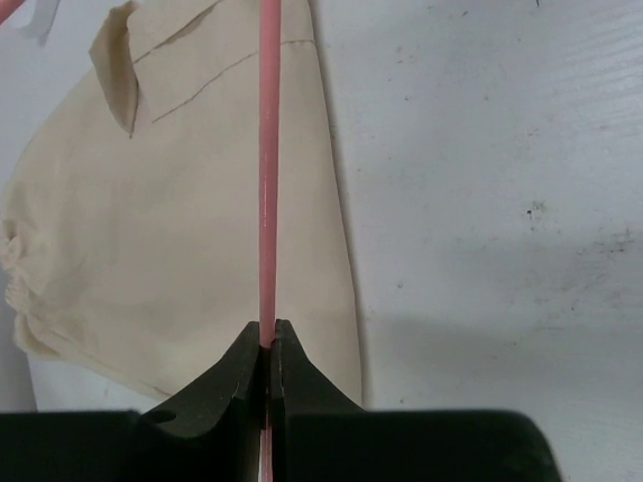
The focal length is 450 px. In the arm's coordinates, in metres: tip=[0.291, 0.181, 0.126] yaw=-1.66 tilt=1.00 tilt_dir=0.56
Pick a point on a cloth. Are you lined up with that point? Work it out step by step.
Cloth: at (125, 233)
Going straight down, the gripper lands at: (415, 289)
Gap right in the image ≈ -0.229 m
Gap up in the image ≈ 0.025 m
Image right, in the arm's axes = (cos(yaw), sin(yaw)) = (cos(-1.66), sin(-1.66)) = (-0.089, -0.996)
Image up, in the arm's axes = (-sin(yaw), cos(yaw)) = (0.996, -0.089)
Move = gap right * image right + gap up * image up = -0.229 * (-0.089, -0.996) + 0.025 * (0.996, -0.089) = (0.045, 0.226) m
New position = tip + move = (0.291, 0.181) + (0.045, 0.226) = (0.336, 0.407) m
Length of the move = sqrt(0.045^2 + 0.226^2) = 0.230 m
Lined up (within 0.02 m)? 0.230 >= 0.02, so no
